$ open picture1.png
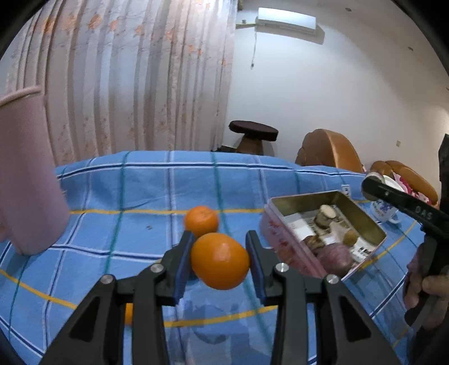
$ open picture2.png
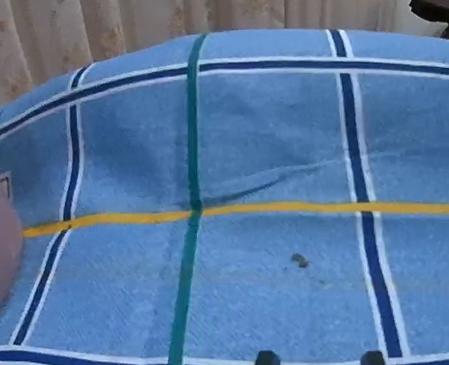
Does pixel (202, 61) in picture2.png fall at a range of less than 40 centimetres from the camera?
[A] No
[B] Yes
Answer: [B] Yes
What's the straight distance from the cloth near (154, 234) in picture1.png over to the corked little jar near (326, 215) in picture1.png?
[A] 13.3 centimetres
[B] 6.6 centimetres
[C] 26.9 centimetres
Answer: [C] 26.9 centimetres
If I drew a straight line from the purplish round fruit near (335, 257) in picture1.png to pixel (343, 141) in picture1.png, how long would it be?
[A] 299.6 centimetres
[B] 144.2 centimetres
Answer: [B] 144.2 centimetres
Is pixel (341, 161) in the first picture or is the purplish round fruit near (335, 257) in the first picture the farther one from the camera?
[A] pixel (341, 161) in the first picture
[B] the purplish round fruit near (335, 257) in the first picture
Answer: [A] pixel (341, 161) in the first picture
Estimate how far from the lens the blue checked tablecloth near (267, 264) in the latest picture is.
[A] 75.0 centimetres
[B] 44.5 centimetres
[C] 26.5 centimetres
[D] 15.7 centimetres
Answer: [D] 15.7 centimetres
